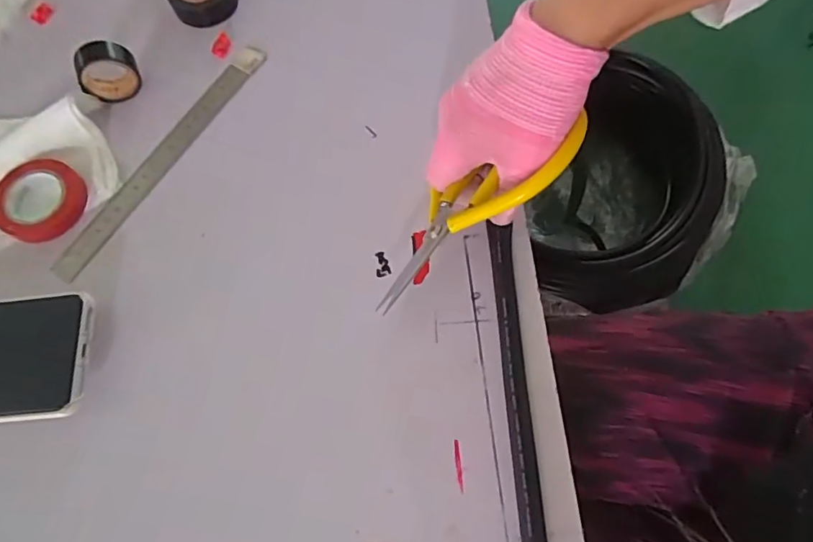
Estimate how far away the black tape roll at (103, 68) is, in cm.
38.6
